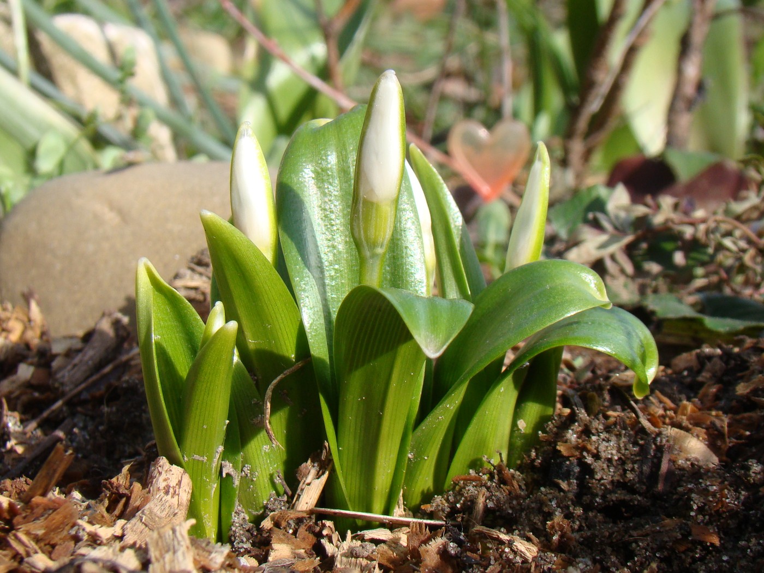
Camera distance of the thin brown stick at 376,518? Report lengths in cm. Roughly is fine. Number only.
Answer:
17
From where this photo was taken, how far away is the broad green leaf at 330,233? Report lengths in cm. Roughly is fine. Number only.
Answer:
17
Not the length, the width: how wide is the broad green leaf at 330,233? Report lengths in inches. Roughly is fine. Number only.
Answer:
1
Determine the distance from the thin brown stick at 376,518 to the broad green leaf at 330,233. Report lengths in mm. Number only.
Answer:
49
